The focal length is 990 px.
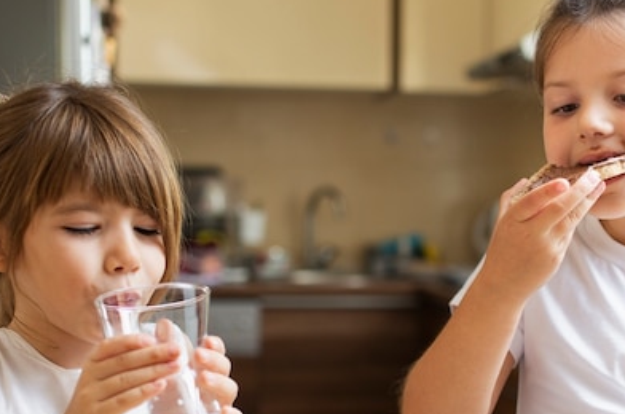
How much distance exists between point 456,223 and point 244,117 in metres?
0.93

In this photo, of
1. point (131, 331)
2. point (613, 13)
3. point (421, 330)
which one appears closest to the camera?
point (131, 331)

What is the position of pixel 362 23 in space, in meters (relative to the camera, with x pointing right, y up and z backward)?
(0.18, 0.65, -3.55)

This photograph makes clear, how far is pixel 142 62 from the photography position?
341cm

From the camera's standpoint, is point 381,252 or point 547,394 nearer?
point 547,394

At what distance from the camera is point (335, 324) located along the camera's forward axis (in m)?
3.20

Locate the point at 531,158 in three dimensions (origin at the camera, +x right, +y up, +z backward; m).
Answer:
(0.82, 0.18, -3.70)

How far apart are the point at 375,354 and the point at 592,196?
2407 mm

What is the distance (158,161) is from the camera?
0.93 m

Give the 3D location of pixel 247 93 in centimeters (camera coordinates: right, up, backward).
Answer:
(-24, 43, -377)

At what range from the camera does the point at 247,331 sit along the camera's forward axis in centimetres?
313

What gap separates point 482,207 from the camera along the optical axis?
3.90 metres

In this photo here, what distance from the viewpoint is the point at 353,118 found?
383 cm

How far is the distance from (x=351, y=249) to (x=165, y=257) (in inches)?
115

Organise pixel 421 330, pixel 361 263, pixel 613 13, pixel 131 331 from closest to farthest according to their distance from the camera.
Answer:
pixel 131 331
pixel 613 13
pixel 421 330
pixel 361 263

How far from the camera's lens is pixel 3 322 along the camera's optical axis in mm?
1027

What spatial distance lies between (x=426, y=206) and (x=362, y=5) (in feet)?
2.71

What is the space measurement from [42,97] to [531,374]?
1.86 ft

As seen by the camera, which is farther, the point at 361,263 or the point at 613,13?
the point at 361,263

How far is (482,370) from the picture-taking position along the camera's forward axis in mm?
931

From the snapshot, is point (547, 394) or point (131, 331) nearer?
point (131, 331)

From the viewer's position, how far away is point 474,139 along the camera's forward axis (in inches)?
155

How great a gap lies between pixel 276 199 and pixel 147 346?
123 inches
